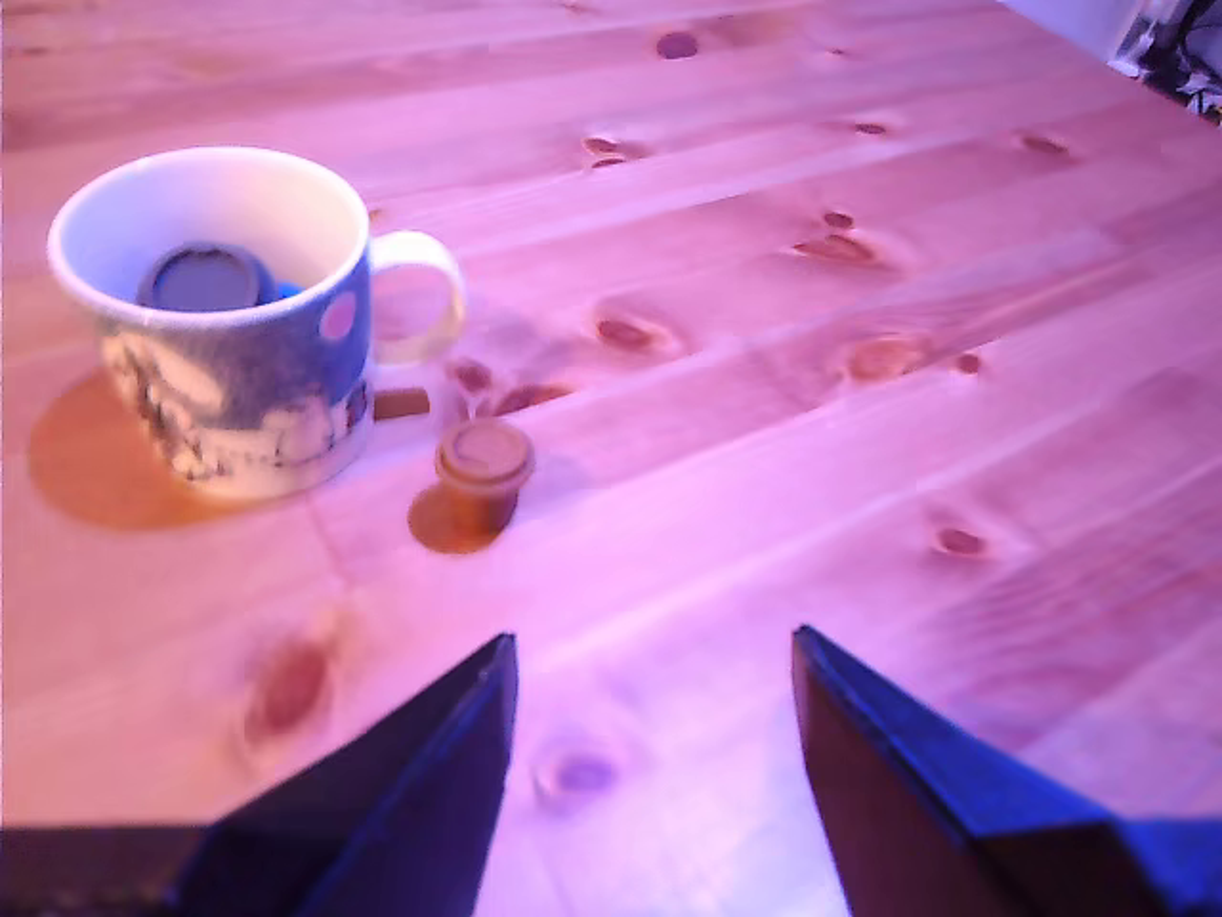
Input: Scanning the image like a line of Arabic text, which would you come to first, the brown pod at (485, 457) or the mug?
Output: The brown pod.
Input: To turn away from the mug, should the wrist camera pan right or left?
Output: Right.
